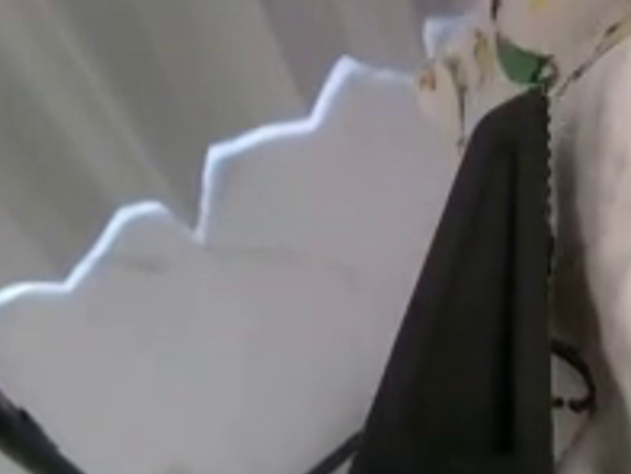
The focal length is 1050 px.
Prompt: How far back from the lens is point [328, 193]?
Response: ~60.1 inches.

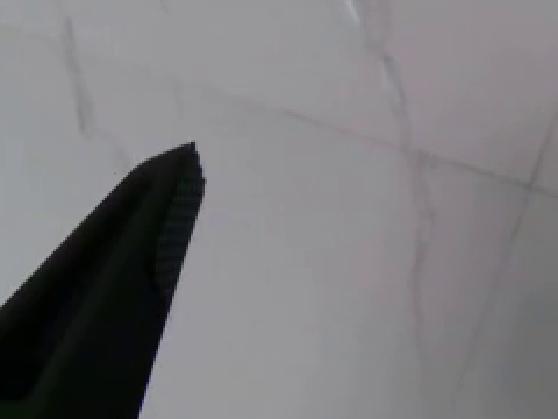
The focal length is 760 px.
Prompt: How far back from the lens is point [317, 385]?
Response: ~31.5 inches.

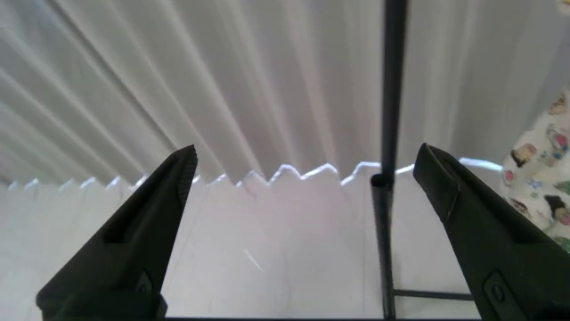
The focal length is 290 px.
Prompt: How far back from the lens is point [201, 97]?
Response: ~43.4 inches.

